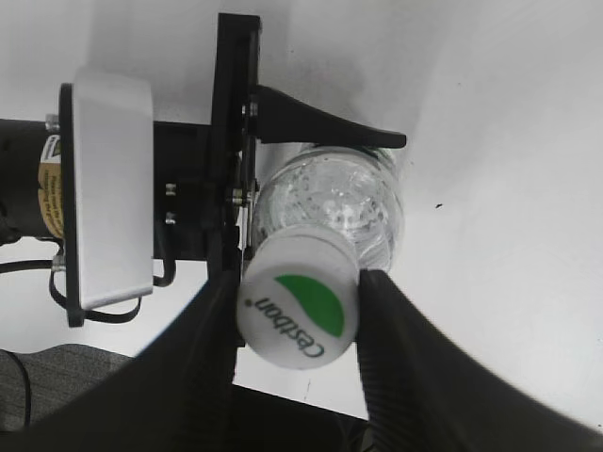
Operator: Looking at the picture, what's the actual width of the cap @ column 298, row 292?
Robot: 29 mm
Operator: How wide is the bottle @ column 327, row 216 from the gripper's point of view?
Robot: 52 mm
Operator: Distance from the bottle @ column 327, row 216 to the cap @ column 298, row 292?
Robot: 60 mm
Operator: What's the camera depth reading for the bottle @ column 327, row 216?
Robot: 166 mm
